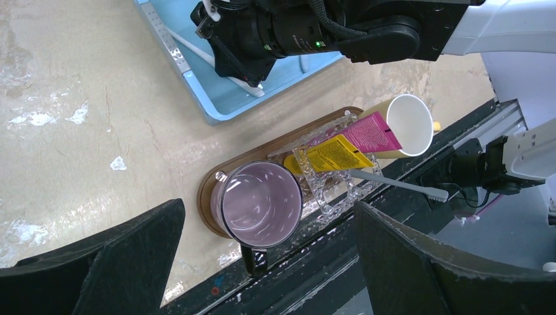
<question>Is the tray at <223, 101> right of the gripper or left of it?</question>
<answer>left</answer>
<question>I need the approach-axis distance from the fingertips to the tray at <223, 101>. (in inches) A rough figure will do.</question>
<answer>10</answer>
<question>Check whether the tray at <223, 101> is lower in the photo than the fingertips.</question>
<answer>no</answer>
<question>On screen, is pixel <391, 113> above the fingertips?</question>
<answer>yes</answer>
